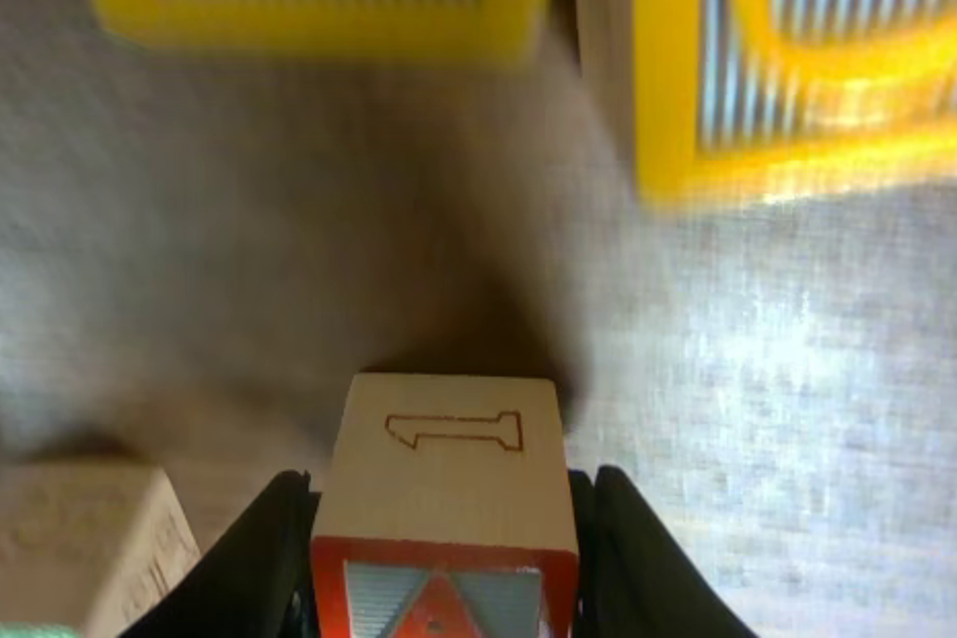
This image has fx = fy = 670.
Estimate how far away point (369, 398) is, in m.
0.095
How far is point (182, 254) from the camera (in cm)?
9.2
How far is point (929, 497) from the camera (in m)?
0.105
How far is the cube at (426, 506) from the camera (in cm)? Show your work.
Real size ≈ 2.9 cm
Opposite edges: (320, 506), (571, 506)
Size in the image = 571 - 320 = 251 px
Distance from the camera = focal length · real size / size in the image = 670 · 2.9 / 251 = 7.7 cm
